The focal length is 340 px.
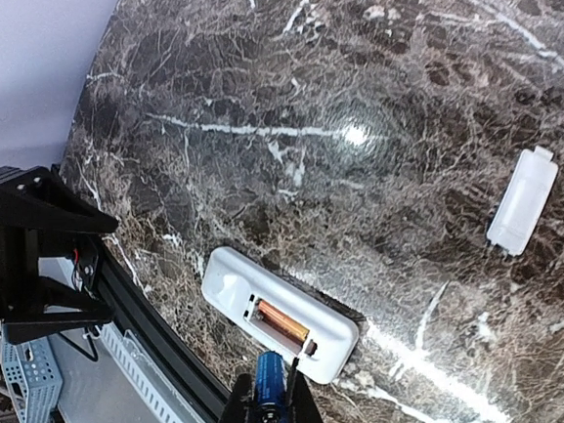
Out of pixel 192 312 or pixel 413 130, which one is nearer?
pixel 413 130

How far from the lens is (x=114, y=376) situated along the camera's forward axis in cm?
37.9

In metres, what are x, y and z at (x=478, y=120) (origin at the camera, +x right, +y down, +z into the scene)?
(0.117, -0.054, 0.171)

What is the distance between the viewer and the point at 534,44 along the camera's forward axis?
0.486 feet

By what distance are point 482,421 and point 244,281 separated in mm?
190

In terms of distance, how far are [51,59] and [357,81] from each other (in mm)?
554

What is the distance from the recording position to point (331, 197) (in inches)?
8.83

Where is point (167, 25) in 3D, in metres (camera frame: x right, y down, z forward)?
(-0.139, -0.230, 0.354)

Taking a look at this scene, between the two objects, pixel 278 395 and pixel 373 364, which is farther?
pixel 373 364

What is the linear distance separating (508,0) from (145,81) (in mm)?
384

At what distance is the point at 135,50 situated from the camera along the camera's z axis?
1.292 ft

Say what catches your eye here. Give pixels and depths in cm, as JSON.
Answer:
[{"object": "blue battery", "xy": [270, 390], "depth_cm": 9.2}, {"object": "remote", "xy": [278, 314], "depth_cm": 22.1}]

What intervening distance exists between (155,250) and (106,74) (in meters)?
0.310

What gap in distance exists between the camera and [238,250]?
0.267m

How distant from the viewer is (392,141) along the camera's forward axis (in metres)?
0.202

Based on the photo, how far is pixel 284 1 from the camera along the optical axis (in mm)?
255

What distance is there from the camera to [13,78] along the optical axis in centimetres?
42.0

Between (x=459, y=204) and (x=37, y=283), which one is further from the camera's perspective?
(x=37, y=283)
